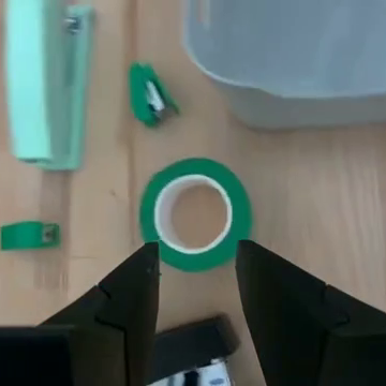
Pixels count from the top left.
> Tell me which of the spot at pixel 284,282 and the spot at pixel 171,70 sits nearer to the lens.
the spot at pixel 284,282
> So how far away from us is the spot at pixel 246,312 in this picture?
0.096 meters
> Measure the spot at pixel 167,134 to the spot at pixel 171,70, straight line.
0.044 meters
